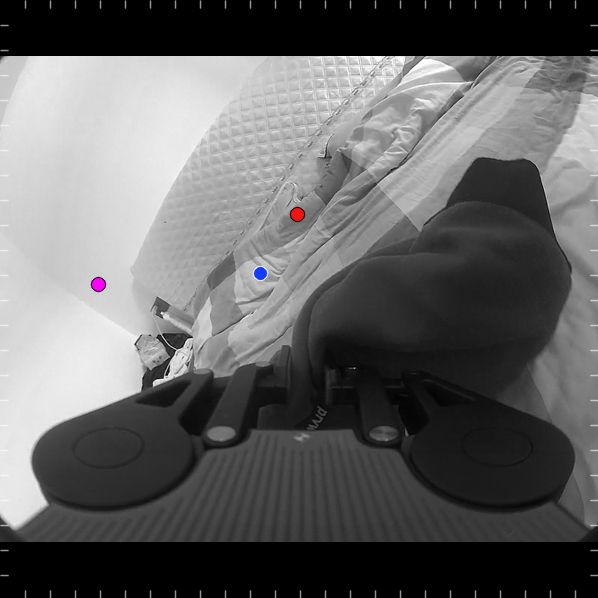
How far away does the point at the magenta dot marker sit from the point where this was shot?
Roughly 150.3 cm.
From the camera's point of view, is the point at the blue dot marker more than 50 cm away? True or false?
True.
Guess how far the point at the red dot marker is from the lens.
Roughly 80.3 cm.
